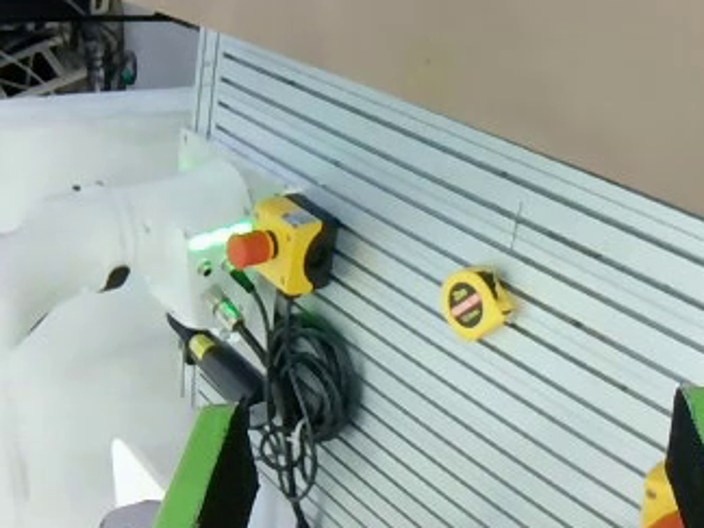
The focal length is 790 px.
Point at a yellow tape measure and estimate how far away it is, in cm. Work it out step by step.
Location: (470, 298)
Edges: (455, 272), (494, 331)
Apparent span = √((494 - 455)² + (331 - 272)²) = 71 px
True span ≈ 6.0 cm
Depth = focal length × true span / apparent span = 790 × 6.0 / 71 = 66.8 cm
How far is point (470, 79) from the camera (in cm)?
47.0
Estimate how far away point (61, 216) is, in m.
0.755
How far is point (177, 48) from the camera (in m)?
2.581
